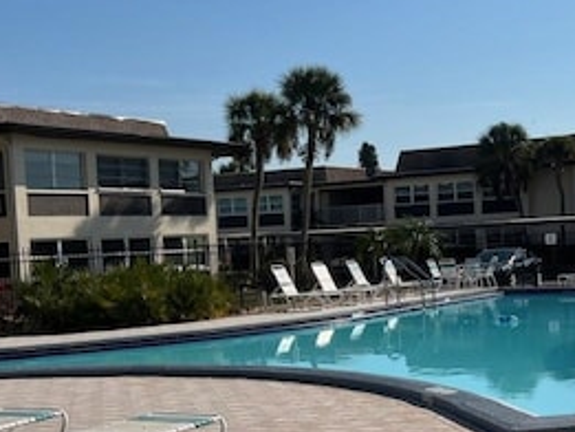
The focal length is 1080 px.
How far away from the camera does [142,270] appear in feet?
78.1

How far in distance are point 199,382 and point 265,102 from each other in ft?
74.4

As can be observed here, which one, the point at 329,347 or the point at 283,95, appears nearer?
the point at 329,347

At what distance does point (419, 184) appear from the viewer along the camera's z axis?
48705mm

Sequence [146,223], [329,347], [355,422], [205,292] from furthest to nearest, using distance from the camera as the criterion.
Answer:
[146,223] → [205,292] → [329,347] → [355,422]

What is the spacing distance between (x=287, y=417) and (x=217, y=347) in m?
10.7

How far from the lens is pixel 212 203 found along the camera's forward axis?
33467 millimetres

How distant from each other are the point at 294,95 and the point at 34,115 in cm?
864

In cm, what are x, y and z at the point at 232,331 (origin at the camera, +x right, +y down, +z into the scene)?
(-110, 235, 2204)

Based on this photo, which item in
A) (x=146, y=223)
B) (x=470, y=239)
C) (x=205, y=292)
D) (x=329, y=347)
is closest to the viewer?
(x=329, y=347)

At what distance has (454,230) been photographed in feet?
147

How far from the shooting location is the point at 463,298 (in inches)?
1158

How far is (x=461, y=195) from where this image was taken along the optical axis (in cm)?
4779

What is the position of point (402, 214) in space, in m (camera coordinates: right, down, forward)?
(5.21, -0.05, 48.87)

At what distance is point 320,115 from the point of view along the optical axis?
118ft

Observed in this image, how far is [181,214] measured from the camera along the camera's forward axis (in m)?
32.2

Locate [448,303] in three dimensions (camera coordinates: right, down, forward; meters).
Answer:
(4.31, 2.33, 28.65)

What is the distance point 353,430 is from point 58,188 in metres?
20.7

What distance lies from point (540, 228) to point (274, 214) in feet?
48.1

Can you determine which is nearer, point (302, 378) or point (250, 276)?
point (302, 378)

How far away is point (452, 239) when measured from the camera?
44834mm

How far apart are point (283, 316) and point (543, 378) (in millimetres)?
9818

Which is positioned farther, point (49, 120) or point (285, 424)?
point (49, 120)
